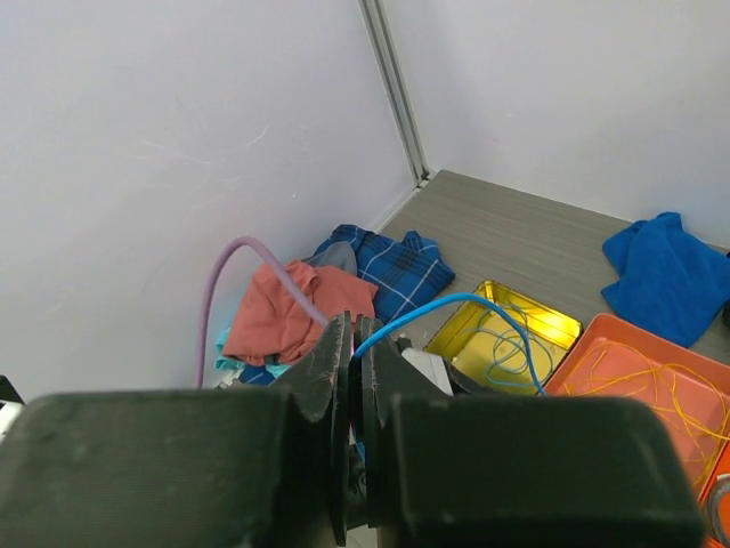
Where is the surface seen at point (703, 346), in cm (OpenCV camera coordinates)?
(45.0, 9.8, 59.1)

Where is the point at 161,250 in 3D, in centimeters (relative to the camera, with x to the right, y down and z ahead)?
(-32.9, -3.7, 71.2)

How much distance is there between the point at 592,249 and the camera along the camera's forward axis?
29.44 inches

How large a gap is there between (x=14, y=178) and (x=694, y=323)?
902mm

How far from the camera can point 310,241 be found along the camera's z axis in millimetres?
917

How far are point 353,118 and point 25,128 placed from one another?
526 mm

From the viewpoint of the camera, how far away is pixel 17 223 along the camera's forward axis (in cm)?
56.9

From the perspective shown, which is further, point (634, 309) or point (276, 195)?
point (276, 195)

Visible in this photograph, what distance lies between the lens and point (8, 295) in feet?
1.94

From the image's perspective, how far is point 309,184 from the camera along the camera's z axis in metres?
0.86

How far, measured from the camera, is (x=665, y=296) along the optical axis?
620 mm

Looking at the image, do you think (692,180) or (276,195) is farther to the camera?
(276,195)

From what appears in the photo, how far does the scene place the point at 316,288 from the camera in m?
0.74

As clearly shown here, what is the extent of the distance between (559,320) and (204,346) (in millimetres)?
615

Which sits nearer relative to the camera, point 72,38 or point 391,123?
point 72,38

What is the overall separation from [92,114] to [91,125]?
0.01 meters

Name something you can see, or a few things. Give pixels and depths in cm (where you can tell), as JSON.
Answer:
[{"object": "yellow tray", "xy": [545, 325], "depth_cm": 67.1}, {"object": "blue cable", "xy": [456, 296]}]

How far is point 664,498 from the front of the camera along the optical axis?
3.0cm
